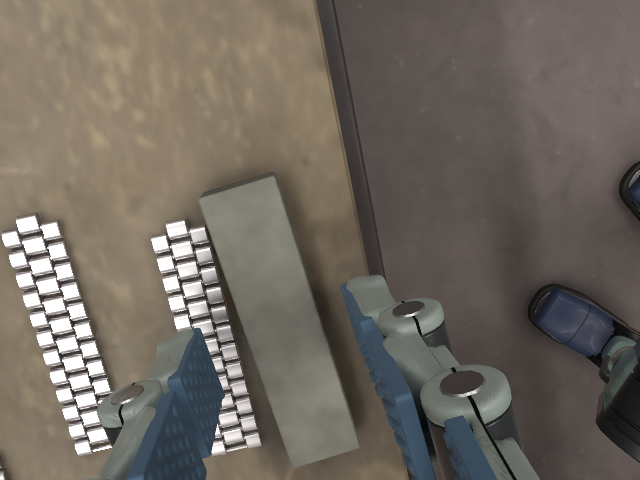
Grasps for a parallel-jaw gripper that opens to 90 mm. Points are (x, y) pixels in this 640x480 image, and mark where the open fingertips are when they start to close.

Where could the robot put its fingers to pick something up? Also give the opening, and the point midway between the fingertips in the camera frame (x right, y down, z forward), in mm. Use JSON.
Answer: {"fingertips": [[216, 340], [351, 299]], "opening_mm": 48, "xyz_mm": [-12, 28, 207]}

